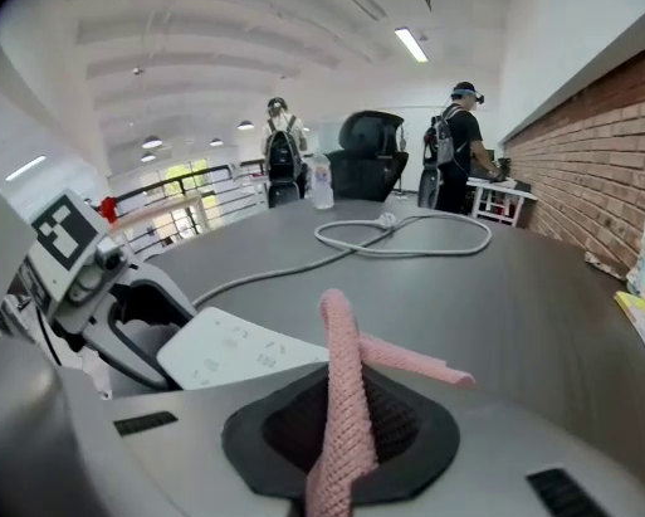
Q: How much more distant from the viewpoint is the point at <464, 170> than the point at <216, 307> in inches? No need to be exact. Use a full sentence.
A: The additional distance from the camera to the point at <464, 170>, beyond the point at <216, 307>, is 40in.
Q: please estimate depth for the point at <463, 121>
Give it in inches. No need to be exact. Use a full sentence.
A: From the lens, the point at <463, 121> is about 41in away.
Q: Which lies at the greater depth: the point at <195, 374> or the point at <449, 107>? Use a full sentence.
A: Between the point at <195, 374> and the point at <449, 107>, the more distant from the lens is the point at <449, 107>.
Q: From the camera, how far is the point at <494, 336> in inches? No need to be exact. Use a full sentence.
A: Looking through the camera, the point at <494, 336> is about 6in away.
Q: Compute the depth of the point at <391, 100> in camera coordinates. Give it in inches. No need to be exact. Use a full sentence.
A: The scene depth at the point at <391, 100> is 154in.
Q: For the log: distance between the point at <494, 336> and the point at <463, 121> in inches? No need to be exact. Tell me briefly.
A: Straight-line distance, the point at <494, 336> to the point at <463, 121>: 67in.
